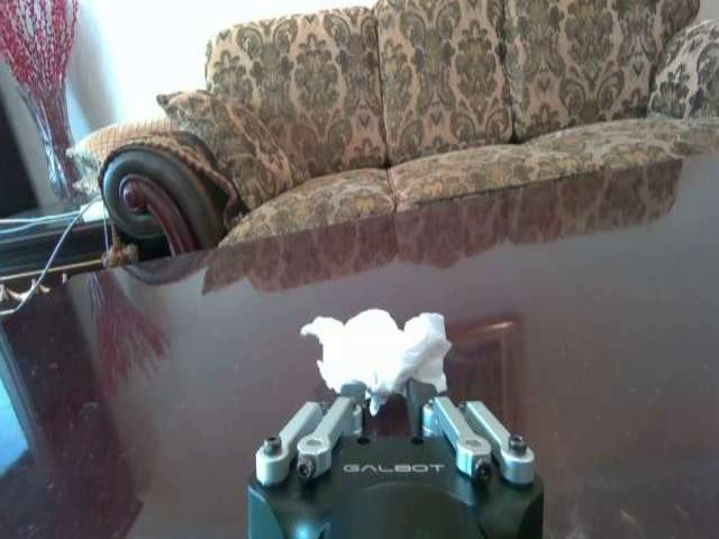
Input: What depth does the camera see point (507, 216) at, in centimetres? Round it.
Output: From the lens, point (507, 216) is about 55 centimetres away.
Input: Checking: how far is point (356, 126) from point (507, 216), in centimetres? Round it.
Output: Straight-line distance, point (356, 126) to point (507, 216): 107 centimetres.
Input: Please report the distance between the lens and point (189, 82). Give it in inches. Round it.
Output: Measured from the camera, point (189, 82) is 71 inches away.
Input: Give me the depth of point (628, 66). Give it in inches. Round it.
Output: Point (628, 66) lies at roughly 57 inches from the camera.
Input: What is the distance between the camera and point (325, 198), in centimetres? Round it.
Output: The camera sees point (325, 198) at a depth of 107 centimetres.
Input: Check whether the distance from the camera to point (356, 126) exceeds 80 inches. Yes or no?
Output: no
